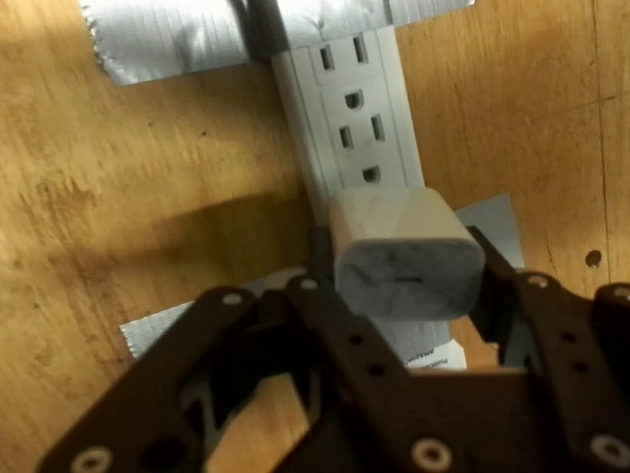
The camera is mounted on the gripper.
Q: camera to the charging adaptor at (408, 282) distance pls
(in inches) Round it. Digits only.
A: 6
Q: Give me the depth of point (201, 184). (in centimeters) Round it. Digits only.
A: 20
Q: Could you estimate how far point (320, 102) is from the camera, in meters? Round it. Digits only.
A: 0.17
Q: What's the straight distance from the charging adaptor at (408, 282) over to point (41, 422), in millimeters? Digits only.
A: 171
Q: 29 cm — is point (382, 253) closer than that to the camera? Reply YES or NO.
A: YES
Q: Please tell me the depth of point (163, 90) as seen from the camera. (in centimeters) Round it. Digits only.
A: 19
